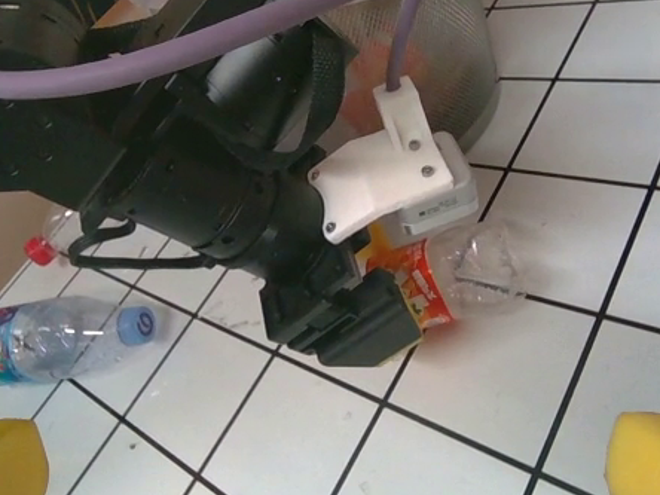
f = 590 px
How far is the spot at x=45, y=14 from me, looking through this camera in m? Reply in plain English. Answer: In camera coordinates, the spot at x=45, y=14 has a depth of 0.225m.
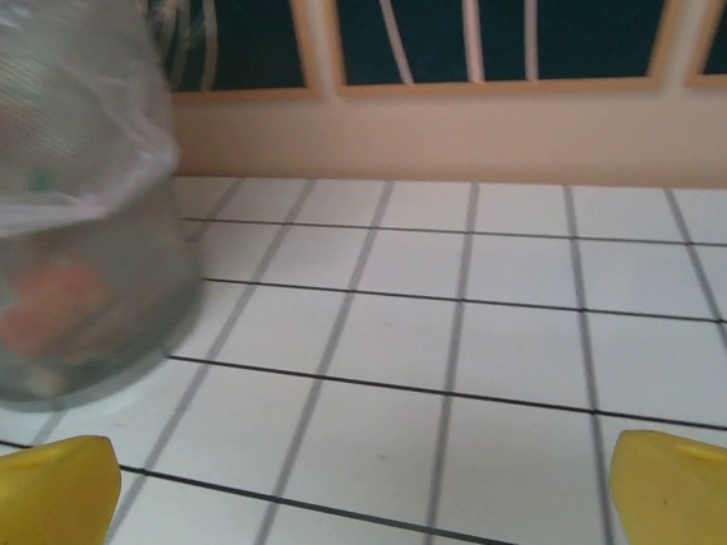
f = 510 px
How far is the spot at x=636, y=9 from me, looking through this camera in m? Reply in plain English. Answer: In camera coordinates, the spot at x=636, y=9 has a depth of 0.460m.
